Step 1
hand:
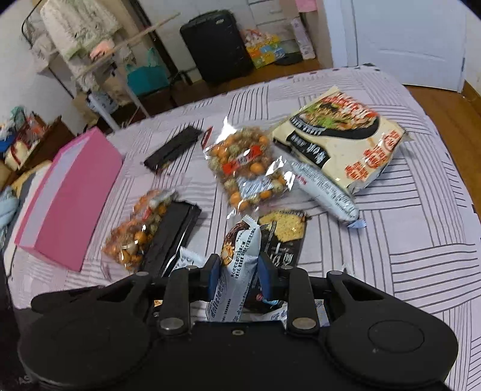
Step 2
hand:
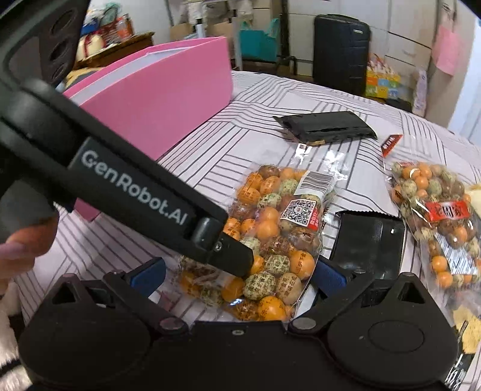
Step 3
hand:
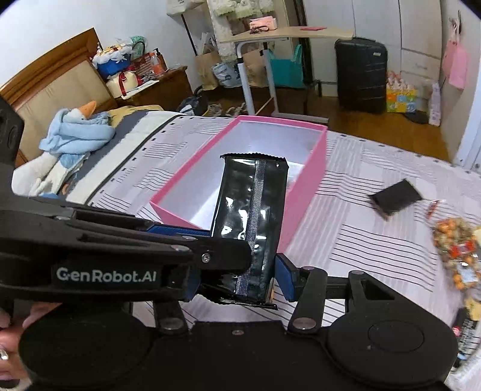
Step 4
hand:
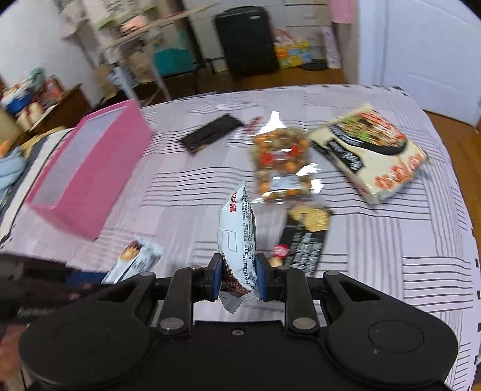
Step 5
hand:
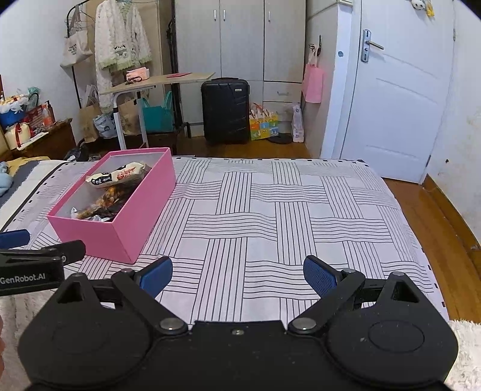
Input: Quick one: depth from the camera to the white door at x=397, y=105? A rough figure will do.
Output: About 1104 millimetres.
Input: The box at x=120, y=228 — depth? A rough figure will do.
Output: About 343 millimetres.
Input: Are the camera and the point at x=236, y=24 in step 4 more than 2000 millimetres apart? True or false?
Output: False.
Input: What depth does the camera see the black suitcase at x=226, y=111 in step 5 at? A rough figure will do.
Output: About 1614 millimetres.
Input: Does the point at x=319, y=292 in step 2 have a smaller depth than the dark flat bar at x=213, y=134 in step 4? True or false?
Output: True.
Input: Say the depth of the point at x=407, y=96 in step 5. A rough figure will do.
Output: About 1043 millimetres.
